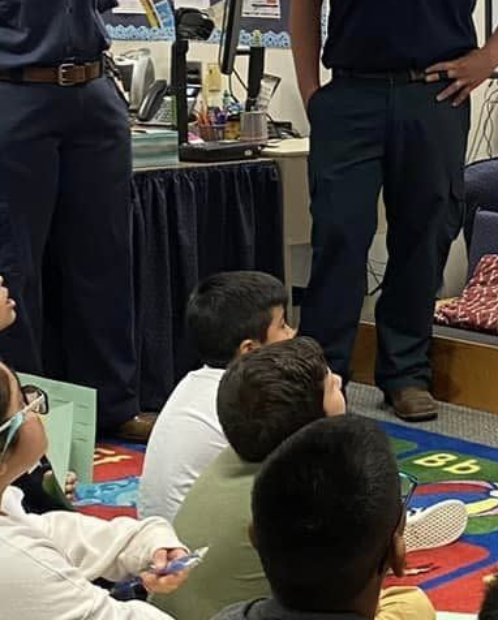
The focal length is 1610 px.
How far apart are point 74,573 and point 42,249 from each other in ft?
7.24

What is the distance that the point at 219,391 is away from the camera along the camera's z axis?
2.46 meters

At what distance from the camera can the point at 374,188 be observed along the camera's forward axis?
452cm

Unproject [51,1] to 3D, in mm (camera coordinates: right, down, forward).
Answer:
(-476, -747, 3981)

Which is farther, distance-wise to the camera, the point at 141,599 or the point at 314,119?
the point at 314,119

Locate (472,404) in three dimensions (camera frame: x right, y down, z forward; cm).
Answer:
(66, 28, 470)

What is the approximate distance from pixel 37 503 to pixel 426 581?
86cm

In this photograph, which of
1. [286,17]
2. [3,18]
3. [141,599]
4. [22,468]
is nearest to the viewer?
[22,468]

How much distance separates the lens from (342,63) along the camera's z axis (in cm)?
448

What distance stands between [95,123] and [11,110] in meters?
0.24

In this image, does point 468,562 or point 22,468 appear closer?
point 22,468

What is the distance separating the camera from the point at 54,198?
4.12m

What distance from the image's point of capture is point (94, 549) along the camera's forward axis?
94.5 inches

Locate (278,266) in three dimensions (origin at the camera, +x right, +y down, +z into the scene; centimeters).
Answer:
(9, -13, 498)

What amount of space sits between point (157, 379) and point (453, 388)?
2.87 feet

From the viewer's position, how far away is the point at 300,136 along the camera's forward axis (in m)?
5.85

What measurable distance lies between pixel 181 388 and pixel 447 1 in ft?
6.33

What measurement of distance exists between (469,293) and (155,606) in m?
2.83

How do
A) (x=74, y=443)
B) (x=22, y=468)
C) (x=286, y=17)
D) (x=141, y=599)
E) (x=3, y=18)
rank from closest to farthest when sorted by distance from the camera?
(x=22, y=468) → (x=141, y=599) → (x=74, y=443) → (x=3, y=18) → (x=286, y=17)

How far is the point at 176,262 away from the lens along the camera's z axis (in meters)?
4.72

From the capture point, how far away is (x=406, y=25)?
4376 millimetres

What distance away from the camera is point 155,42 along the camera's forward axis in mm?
6680

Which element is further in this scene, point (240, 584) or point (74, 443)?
point (74, 443)
